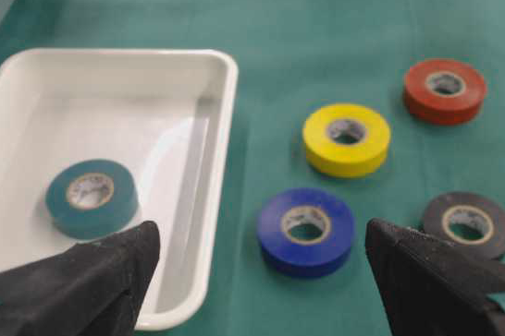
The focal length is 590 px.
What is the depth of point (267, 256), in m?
0.442
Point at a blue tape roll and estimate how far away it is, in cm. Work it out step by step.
Location: (297, 258)
Endpoints: (257, 233), (354, 233)
Span in pixels = 354 - 257 = 97 px
True span ≈ 7.3 cm
Distance from the camera = focal length · true span / span in pixels = 590 · 7.3 / 97 = 44.4 cm
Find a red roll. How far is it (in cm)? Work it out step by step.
Location: (445, 91)
Endpoints: (404, 92), (486, 92)
Span in pixels = 486 - 404 = 82 px
True span ≈ 7.4 cm
Distance from the camera = focal length · true span / span in pixels = 590 · 7.4 / 82 = 53.2 cm
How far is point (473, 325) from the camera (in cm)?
10.0
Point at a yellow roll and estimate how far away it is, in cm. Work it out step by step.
Location: (347, 136)
Endpoints: (304, 140), (388, 140)
Span in pixels = 388 - 304 = 84 px
True span ≈ 7.2 cm
Distance from the camera = focal length · true span / span in pixels = 590 · 7.2 / 84 = 50.6 cm
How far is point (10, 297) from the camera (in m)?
0.101
